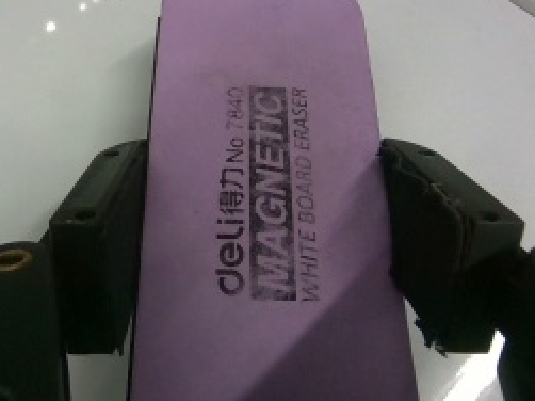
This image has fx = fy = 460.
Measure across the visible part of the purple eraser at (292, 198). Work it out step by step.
Real size: about 4.5 cm
Opposite edges: (148, 198), (384, 198)
Apparent size = 384 - 148 = 236 px
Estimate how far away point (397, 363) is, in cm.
7.6
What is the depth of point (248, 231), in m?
0.084
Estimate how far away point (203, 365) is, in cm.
7.5
